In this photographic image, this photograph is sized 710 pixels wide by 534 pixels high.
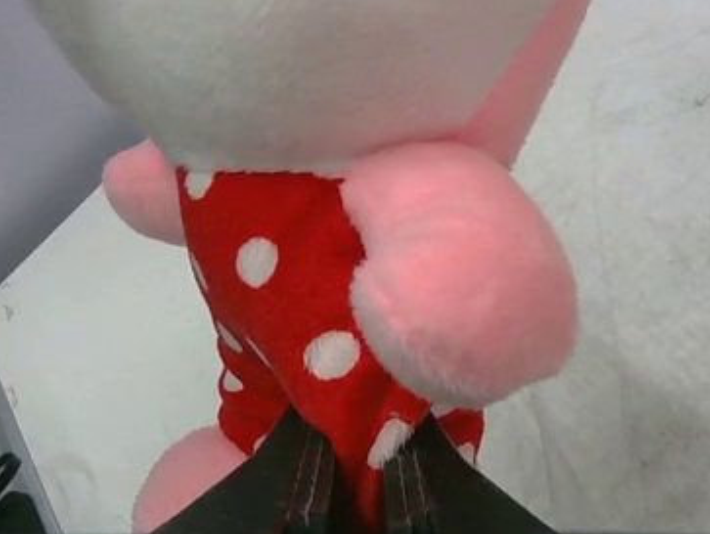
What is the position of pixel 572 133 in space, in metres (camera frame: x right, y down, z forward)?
(0.114, -0.070, 0.408)

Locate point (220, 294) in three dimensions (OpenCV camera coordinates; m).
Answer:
(-0.022, 0.005, 0.128)

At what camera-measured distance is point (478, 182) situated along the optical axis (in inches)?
4.14

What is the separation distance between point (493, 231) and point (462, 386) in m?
0.020

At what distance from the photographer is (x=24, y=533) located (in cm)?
44.4

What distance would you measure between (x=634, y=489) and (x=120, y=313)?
0.331 m

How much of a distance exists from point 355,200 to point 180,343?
0.372 meters

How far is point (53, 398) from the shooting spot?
19.45 inches

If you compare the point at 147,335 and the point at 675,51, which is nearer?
the point at 675,51

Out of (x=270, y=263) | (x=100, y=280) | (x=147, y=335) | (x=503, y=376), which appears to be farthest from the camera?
(x=100, y=280)

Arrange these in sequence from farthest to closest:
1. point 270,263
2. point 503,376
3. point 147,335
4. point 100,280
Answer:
point 100,280
point 147,335
point 270,263
point 503,376

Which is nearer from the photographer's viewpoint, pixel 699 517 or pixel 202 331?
pixel 699 517

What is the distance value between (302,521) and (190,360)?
1.267 feet

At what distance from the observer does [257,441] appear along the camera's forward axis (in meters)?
0.154

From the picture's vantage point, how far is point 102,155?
23.05 inches

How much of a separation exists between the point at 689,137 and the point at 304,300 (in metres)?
0.319

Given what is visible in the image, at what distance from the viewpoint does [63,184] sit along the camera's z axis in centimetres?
58.1

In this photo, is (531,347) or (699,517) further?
(699,517)

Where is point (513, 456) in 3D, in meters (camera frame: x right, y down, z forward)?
(0.073, 0.087, 0.348)

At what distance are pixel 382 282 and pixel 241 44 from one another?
3.7cm

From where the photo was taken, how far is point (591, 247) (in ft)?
1.231

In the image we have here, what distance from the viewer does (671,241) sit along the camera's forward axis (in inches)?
14.12

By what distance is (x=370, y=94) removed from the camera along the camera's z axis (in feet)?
0.356
